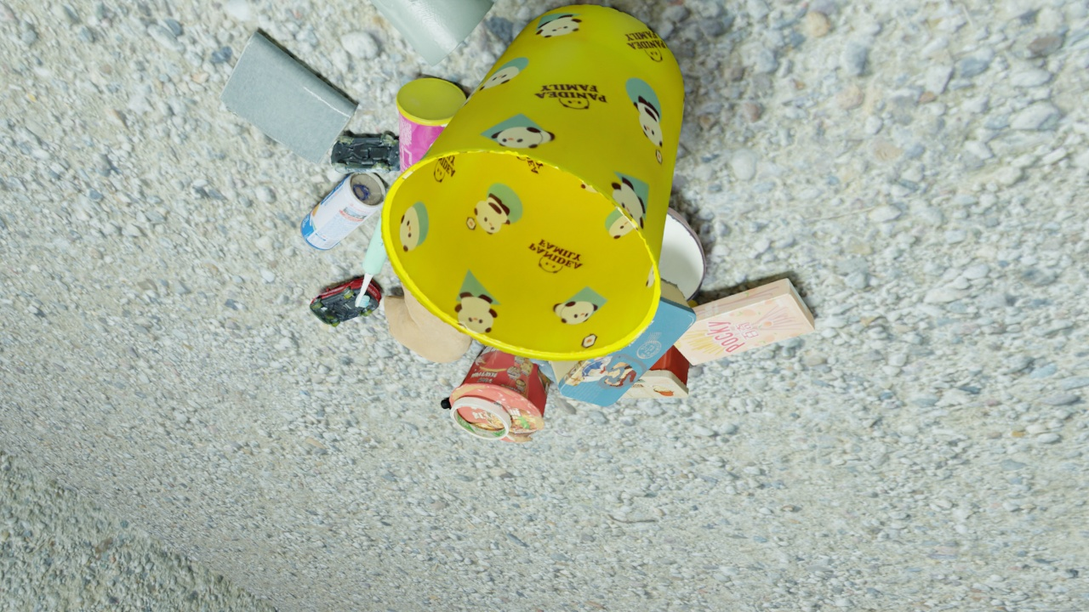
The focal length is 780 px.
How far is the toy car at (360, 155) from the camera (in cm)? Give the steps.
Opposite edges: (331, 152), (399, 152)
Actual size ≈ 7.9 cm
Size in the image = 399 - 331 = 68 px
Distance from the camera = focal length * actual size / size in the image = 780 * 7.9 / 68 = 90.6 cm
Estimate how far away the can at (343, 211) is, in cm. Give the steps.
Opposite edges: (305, 240), (380, 178)
Actual size ≈ 12.2 cm
Size in the image = sqrt((380 - 305)^2 + (240 - 178)^2) = 97 px
Distance from the camera = focal length * actual size / size in the image = 780 * 12.2 / 97 = 98.1 cm
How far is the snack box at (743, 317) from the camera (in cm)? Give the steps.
Opposite edges: (674, 345), (806, 305)
Actual size ≈ 16.2 cm
Size in the image = sqrt((806 - 674)^2 + (345 - 305)^2) = 138 px
Distance from the camera = focal length * actual size / size in the image = 780 * 16.2 / 138 = 91.6 cm
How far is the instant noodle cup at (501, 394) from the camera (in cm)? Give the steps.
Opposite edges: (468, 371), (542, 429)
Actual size ≈ 13.4 cm
Size in the image = sqrt((542 - 468)^2 + (429 - 371)^2) = 94 px
Distance from the camera = focal length * actual size / size in the image = 780 * 13.4 / 94 = 111.2 cm
